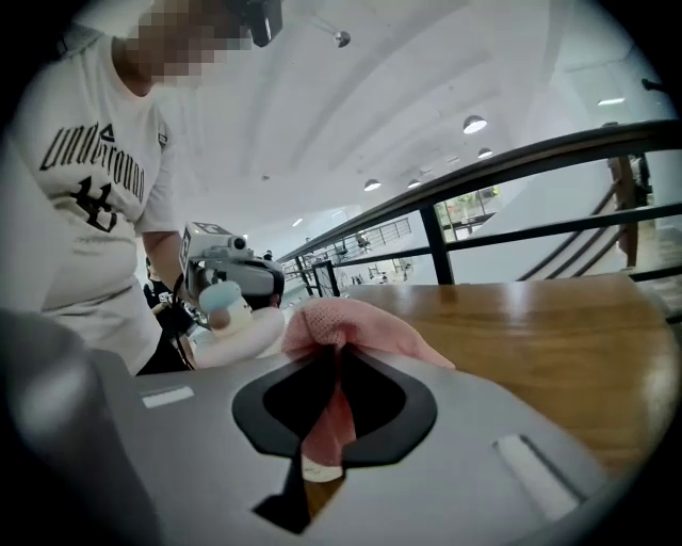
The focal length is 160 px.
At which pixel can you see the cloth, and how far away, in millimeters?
[358,325], 104 millimeters

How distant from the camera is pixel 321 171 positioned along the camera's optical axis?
4.73 metres

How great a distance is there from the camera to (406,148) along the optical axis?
14.224 ft

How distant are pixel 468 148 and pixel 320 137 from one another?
4.82m

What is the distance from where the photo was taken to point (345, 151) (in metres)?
4.16

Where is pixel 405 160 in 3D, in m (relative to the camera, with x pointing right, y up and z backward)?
(2.301, 3.882, -4.972)

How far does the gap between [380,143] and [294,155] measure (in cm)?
254.1

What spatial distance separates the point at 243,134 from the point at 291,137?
3.592ft

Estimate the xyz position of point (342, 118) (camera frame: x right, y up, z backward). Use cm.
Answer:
(1.5, 339.2, -288.7)

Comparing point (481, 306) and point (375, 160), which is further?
point (375, 160)

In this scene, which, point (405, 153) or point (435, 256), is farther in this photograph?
point (405, 153)

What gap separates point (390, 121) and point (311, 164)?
8.327 ft

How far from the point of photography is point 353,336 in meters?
0.10

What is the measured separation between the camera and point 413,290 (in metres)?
0.44

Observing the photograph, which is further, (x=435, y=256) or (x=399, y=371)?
(x=435, y=256)

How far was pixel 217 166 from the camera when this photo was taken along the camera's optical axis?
2.81 metres

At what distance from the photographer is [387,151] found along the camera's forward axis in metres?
4.46

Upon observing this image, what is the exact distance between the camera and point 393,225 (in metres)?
7.03

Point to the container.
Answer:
[237,321]
